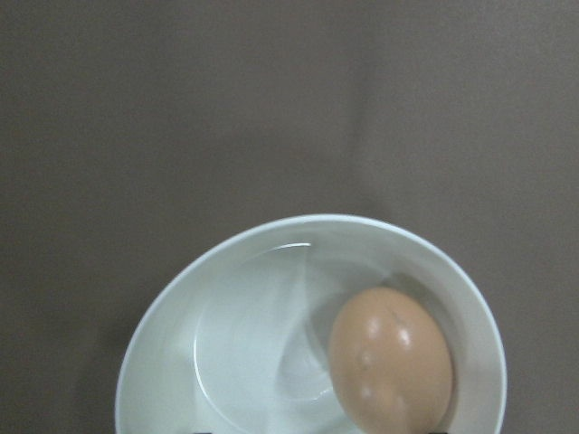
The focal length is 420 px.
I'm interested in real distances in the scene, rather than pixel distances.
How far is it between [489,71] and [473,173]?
4.2 centimetres

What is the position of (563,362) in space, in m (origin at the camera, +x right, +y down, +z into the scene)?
(0.120, 0.063, 0.183)

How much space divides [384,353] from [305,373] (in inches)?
1.84

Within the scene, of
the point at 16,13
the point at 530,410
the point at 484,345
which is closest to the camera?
the point at 484,345

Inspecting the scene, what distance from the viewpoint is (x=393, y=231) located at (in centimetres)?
15.0

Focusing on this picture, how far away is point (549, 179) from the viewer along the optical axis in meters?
0.178

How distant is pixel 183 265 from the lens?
6.76 inches

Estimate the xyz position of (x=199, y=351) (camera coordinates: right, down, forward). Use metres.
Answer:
(-0.037, 0.053, 0.170)

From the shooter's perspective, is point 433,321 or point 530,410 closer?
point 433,321

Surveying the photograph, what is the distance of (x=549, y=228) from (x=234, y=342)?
0.464 feet

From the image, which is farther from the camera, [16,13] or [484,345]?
[16,13]

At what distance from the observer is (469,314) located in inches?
5.71

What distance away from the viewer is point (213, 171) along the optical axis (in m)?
0.170

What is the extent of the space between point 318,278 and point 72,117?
0.117 metres

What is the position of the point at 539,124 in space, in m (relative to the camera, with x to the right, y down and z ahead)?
(0.105, -0.040, 0.176)

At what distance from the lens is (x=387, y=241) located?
6.13 inches

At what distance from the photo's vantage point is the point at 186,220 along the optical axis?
0.561ft

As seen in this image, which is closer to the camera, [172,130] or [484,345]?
[484,345]

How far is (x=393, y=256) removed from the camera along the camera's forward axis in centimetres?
15.9

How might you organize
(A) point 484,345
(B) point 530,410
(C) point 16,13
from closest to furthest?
(A) point 484,345 → (C) point 16,13 → (B) point 530,410

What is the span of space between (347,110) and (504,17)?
0.248ft

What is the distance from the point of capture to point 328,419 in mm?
174

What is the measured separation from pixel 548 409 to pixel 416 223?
0.102 m
